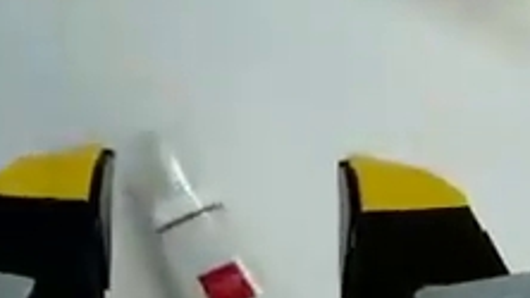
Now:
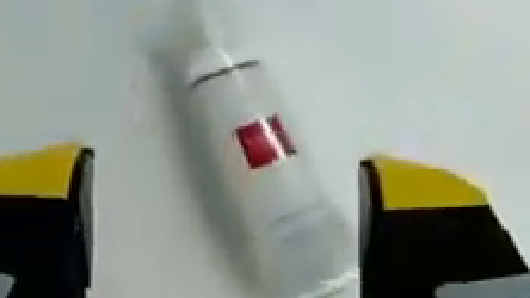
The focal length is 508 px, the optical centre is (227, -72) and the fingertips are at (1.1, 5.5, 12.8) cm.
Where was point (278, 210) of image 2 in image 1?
out of view
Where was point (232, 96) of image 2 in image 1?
[199, 239]
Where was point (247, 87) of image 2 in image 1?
[214, 227]
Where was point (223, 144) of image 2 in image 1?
[190, 289]
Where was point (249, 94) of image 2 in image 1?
[216, 234]
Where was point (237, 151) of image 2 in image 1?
[203, 297]
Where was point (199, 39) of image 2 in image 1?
[163, 183]
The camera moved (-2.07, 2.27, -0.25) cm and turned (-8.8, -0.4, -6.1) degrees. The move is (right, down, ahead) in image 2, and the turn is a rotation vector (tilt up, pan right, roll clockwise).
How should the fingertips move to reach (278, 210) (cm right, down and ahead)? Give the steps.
Same point in image 1: out of view, so can't triangulate
Depth by eye ~ 12.9 cm
Right of the camera ~ 1.5 cm
Down from the camera ~ 8.1 cm
From the fingertips = (right, down, depth) - fingertips = (1.5, 8.1, 12.9) - (1.1, 5.5, 12.8) = (0.4, 2.6, 0.1) cm
Would closing now pinch that exact spot? no
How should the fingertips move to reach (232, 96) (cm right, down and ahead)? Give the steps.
Same point in image 1: (199, 239)
Lens distortion: too large to triangulate
Depth by eye ~ 15.7 cm
Right of the camera ~ 0.2 cm
Down from the camera ~ 5.4 cm
From the fingertips = (right, down, depth) - fingertips = (0.2, 5.4, 15.7) - (1.1, 5.5, 12.8) = (-0.9, -0.1, 2.9) cm
Would closing now pinch that exact spot? no
